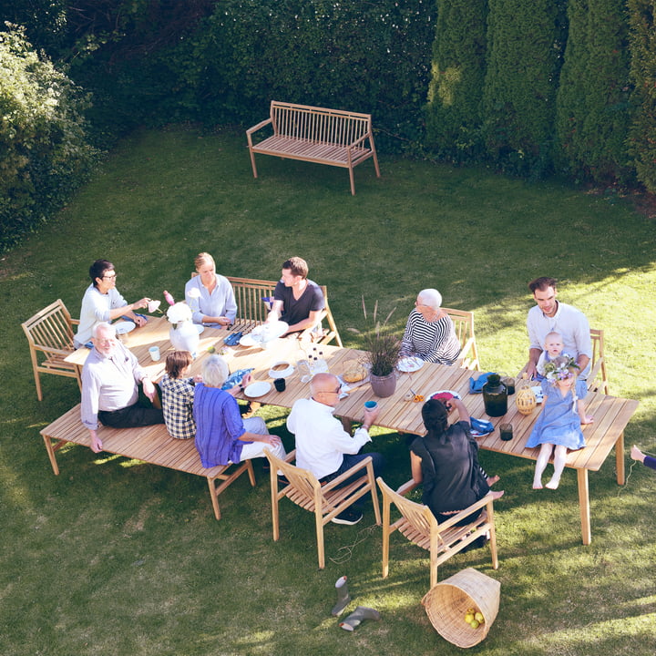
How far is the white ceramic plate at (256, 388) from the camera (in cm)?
710.9
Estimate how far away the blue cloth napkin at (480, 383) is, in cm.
680.5
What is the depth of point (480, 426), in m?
6.234
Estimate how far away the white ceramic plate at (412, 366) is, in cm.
724.6
